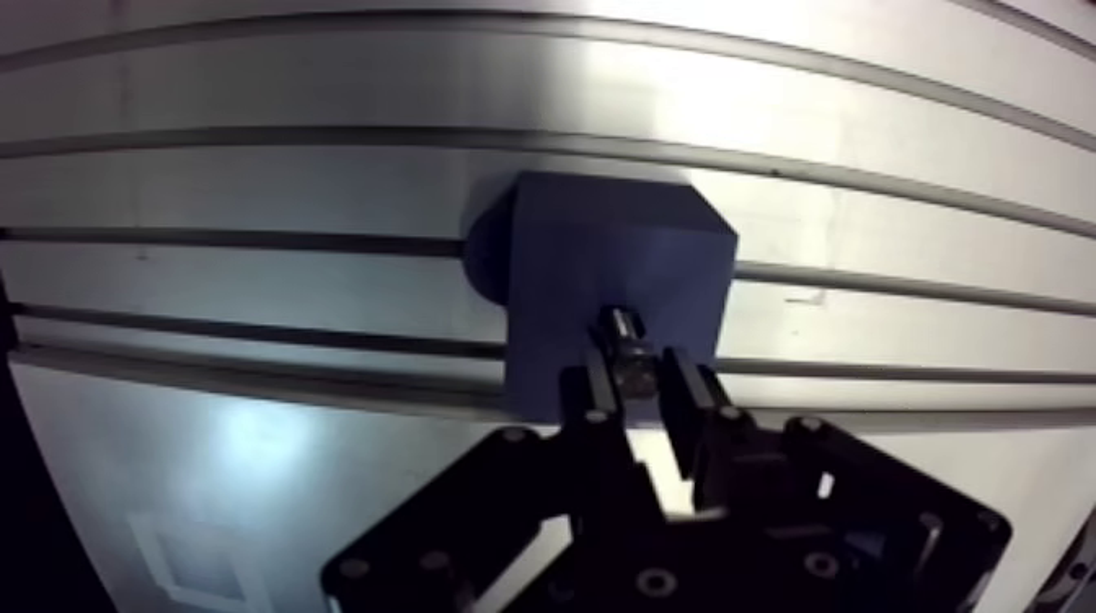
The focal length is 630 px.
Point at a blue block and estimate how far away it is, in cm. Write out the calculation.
Position in the image: (614, 261)
Edge pixels: (505, 308), (735, 234)
Apparent span = sqrt((735 - 505)**2 + (308 - 234)**2) = 242 px
Real span ~ 8.1 cm
Depth = focal length * real span / apparent span = 630 * 8.1 / 242 = 21.1 cm
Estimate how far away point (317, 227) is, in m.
0.27
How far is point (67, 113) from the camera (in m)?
0.25
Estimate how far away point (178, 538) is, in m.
0.35
